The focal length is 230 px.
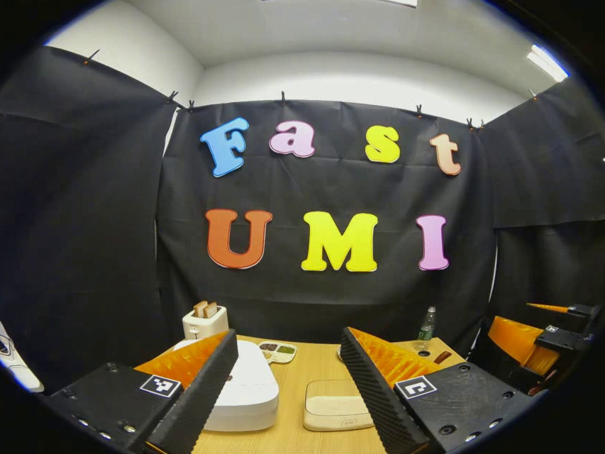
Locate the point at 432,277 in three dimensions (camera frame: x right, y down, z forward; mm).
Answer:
(595, 253, 891)

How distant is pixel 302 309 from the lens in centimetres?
95.2

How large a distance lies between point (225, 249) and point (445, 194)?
3.518ft

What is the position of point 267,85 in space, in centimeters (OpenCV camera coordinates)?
(-21.8, -103.8, 118.0)

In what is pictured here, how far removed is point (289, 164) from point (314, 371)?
0.979m

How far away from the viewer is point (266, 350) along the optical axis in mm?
739

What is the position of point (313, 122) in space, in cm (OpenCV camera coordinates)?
(5.8, -60.9, 104.9)

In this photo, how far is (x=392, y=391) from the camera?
0.062 m

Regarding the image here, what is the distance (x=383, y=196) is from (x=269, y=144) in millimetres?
616

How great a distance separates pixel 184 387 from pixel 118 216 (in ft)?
3.215

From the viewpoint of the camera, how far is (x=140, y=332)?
739 millimetres

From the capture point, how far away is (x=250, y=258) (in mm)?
985

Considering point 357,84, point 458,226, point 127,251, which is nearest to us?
point 127,251

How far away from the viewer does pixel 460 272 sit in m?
0.851

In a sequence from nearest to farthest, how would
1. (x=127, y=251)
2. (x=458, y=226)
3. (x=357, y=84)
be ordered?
1. (x=127, y=251)
2. (x=458, y=226)
3. (x=357, y=84)

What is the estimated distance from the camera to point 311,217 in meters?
1.009

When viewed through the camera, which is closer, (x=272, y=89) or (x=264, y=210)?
(x=264, y=210)

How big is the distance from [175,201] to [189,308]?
602 mm

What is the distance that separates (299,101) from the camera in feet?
3.470

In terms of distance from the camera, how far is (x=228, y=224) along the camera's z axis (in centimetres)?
99.6

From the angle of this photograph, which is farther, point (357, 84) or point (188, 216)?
point (357, 84)

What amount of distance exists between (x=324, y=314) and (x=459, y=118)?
145.2 centimetres

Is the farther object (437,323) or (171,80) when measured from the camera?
(171,80)
